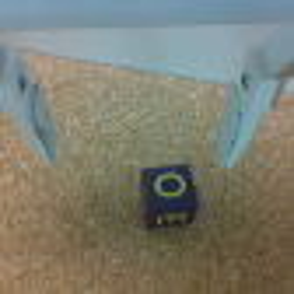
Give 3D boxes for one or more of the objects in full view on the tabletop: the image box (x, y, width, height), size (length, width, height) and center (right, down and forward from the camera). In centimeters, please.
dark purple letter cube: [144, 164, 56, 64]; [3.7, 3.6, 3.5]; [1.5, 3.8, 27.2] cm

